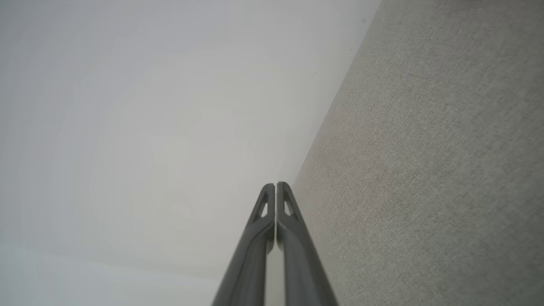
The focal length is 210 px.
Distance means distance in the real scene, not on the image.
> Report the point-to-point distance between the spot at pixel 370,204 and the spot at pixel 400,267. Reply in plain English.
My estimate is 6.3 cm.
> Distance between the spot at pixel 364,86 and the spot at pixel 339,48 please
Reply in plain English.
It's about 27.5 cm.
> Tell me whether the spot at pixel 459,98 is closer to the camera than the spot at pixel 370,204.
Yes
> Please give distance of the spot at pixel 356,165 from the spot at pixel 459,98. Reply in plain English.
12.4 cm or so.
